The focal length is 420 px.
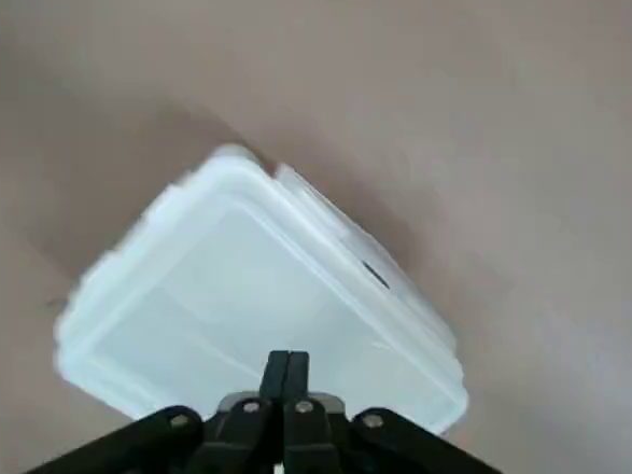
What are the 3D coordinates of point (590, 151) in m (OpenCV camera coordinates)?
(0.242, -0.075, 0.367)

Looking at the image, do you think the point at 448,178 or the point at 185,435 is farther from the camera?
the point at 448,178

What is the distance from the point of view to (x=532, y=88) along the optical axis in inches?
13.25

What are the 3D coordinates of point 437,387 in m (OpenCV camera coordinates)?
(0.074, 0.091, 0.253)

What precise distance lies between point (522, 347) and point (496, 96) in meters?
0.260

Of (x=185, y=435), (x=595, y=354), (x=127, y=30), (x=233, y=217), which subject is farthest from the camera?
(x=595, y=354)

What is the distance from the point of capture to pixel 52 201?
0.302 meters

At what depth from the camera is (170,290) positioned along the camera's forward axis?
200 millimetres

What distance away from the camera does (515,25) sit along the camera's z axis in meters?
0.316

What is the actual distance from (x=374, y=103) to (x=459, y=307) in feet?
0.691

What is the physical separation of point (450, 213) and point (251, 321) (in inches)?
8.73

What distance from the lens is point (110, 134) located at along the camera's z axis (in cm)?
29.3

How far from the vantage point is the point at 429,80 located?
320mm

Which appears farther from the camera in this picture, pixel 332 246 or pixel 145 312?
pixel 332 246

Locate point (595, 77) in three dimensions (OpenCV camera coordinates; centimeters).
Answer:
(23.0, -13.2, 34.3)

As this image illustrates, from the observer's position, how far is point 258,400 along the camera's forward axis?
0.374 feet

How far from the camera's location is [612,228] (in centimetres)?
40.1

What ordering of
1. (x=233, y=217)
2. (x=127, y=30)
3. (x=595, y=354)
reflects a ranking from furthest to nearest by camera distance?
(x=595, y=354)
(x=127, y=30)
(x=233, y=217)

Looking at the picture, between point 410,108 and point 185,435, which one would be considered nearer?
point 185,435

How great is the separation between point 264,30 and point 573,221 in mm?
322

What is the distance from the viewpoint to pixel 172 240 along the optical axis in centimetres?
19.3

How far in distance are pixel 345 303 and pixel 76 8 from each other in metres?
0.251

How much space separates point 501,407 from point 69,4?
0.534m
